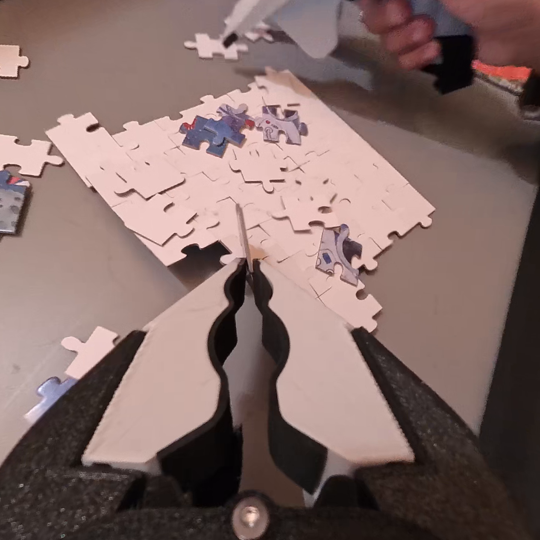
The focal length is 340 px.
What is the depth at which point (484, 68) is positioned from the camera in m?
0.35

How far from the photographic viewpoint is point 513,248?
0.25 meters

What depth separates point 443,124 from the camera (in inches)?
11.88

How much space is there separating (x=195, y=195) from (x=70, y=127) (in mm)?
93

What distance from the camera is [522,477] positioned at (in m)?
0.16

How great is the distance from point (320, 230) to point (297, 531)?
19.3cm

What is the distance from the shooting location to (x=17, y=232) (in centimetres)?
18.6

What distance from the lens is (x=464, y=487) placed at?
0.06 meters

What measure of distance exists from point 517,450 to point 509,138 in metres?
0.26

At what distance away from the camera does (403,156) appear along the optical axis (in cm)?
27.5

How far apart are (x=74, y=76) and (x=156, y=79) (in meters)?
0.06

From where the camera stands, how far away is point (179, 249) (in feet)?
0.63

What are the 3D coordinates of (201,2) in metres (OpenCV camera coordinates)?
(-0.061, -0.229, 0.313)

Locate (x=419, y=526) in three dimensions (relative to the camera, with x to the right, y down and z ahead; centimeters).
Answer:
(2.2, 3.8, 4.9)

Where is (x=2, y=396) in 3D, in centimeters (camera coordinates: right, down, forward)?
(-12.3, 5.8, 14.8)

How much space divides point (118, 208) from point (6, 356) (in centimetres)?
9.6

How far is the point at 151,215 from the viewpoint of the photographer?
0.665ft
